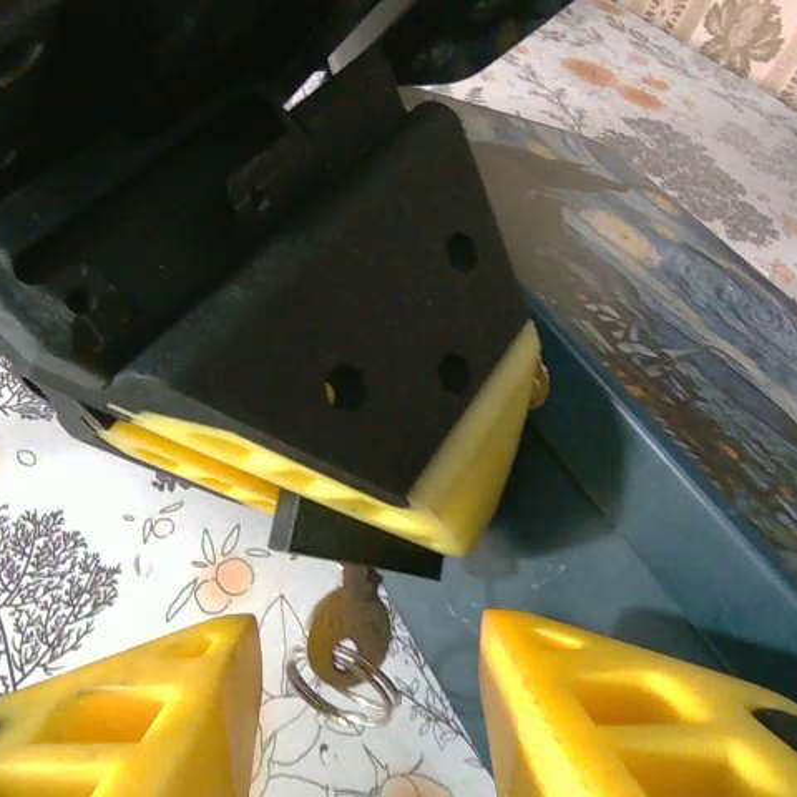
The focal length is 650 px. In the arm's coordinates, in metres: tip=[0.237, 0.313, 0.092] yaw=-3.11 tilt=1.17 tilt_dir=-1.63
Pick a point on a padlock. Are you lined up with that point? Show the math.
Padlock: pixel (356, 535)
Going straight down, the gripper lands at: (302, 767)
Error right in the image ≈ -0.001 m
Error up in the image ≈ 0.018 m
Image right, in the arm's axes = (cos(yaw), sin(yaw)) = (cos(-3.11), sin(-3.11)) = (-1.000, -0.032)
Image up, in the arm's axes = (-sin(yaw), cos(yaw)) = (0.032, -1.000)
Move = error right × image right + error up × image up = -0.001 × (-1.000, -0.032) + 0.018 × (0.032, -1.000) = (0.002, -0.018) m
New position = tip + move = (0.237, 0.313) + (0.002, -0.018) = (0.239, 0.295) m
Length of the move = √(0.002² + (-0.018)²) = 0.018 m
Lined up (within 0.02 m)? 0.018 < 0.02, so yes
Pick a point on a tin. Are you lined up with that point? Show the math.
Tin: pixel (691, 382)
Going straight down, the gripper lands at: (302, 767)
Error right in the image ≈ 0.056 m
Error up in the image ≈ 0.043 m
Image right, in the arm's axes = (cos(yaw), sin(yaw)) = (cos(-3.11), sin(-3.11)) = (-1.000, -0.032)
Image up, in the arm's axes = (-sin(yaw), cos(yaw)) = (0.032, -1.000)
Move = error right × image right + error up × image up = 0.056 × (-1.000, -0.032) + 0.043 × (0.032, -1.000) = (-0.055, -0.045) m
New position = tip + move = (0.237, 0.313) + (-0.055, -0.045) = (0.182, 0.268) m
Length of the move = √((-0.055)² + (-0.045)²) = 0.071 m
Lined up (within 0.02 m)? 0.071 ≥ 0.02, so no
